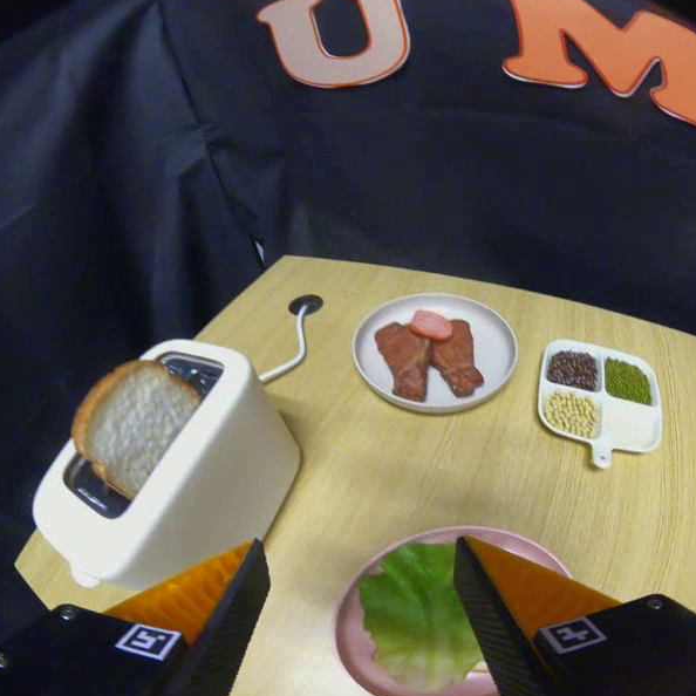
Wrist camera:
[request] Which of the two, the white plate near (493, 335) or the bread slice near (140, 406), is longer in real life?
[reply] the white plate
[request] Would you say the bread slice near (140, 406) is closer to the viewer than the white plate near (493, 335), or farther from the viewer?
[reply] closer
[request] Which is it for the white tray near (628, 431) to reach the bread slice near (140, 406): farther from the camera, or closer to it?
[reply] closer
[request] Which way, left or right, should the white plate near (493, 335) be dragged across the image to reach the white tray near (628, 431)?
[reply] right
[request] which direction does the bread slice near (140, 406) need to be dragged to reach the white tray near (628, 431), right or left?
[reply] right
